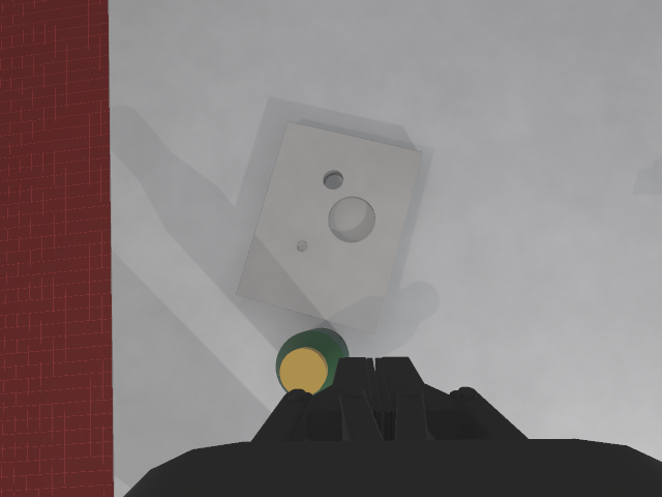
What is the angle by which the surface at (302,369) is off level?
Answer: 0°
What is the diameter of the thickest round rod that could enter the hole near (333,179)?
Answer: 1.8 cm
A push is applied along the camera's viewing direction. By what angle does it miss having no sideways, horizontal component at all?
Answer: 10°
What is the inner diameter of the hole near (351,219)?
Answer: 4.1 cm
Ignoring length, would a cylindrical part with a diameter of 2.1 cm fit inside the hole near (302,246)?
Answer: no
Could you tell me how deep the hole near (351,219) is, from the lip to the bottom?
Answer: 0.6 cm
